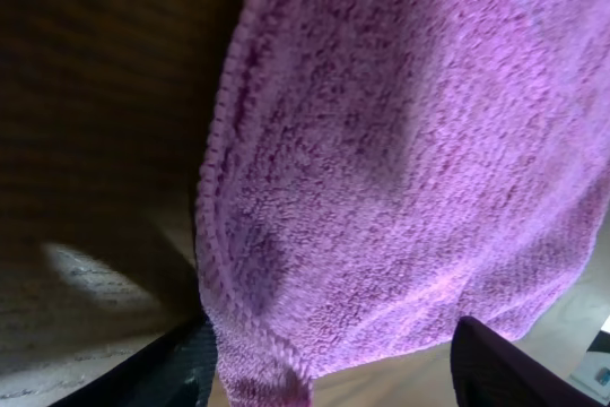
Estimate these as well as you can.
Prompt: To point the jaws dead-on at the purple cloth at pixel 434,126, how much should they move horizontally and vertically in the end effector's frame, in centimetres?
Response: 3.5 centimetres right, then 4.2 centimetres up

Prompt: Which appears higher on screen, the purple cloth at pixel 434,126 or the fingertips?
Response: the purple cloth at pixel 434,126

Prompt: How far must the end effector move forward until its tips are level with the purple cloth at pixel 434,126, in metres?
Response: 0.050 metres

